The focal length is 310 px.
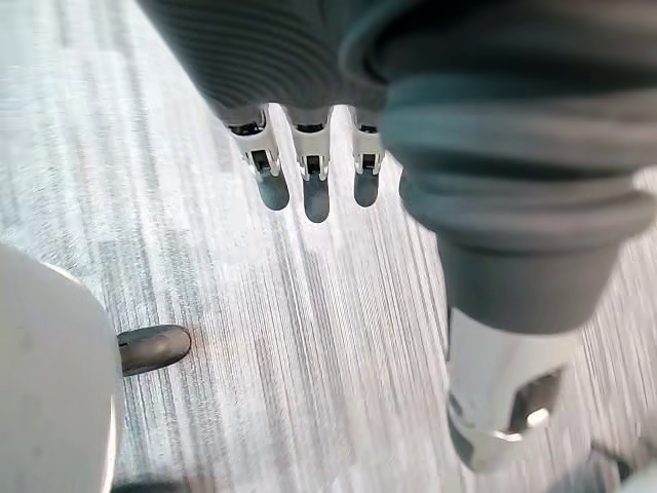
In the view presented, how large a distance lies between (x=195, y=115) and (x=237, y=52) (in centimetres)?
58.9

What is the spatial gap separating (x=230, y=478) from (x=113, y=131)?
60.4 centimetres

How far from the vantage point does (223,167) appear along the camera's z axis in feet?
1.878

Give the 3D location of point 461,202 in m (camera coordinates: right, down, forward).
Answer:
(0.020, -0.008, 0.049)

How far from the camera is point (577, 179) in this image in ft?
0.142

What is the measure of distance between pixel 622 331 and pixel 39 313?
5.354 feet

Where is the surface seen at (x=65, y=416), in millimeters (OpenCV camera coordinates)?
(-136, 81, 155)

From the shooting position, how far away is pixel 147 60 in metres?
0.537

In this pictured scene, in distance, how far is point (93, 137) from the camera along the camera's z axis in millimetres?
493

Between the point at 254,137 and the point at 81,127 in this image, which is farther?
the point at 81,127

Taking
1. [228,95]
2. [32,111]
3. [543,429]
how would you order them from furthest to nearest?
[543,429]
[32,111]
[228,95]

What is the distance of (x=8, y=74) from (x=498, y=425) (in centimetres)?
71.8

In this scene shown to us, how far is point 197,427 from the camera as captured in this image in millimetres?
512

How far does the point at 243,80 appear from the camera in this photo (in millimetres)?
76

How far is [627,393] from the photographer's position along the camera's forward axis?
3.742 ft

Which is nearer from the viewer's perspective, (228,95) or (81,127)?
(228,95)

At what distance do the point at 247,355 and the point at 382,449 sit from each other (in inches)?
13.73

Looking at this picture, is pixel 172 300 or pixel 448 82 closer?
pixel 448 82

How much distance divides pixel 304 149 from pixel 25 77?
1.969ft

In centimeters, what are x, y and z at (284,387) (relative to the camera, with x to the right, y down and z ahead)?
(-9.6, 24.6, 57.9)

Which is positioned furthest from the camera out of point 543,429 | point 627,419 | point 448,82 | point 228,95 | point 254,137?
point 627,419

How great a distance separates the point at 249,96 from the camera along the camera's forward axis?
84mm

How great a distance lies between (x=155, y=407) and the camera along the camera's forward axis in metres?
0.492
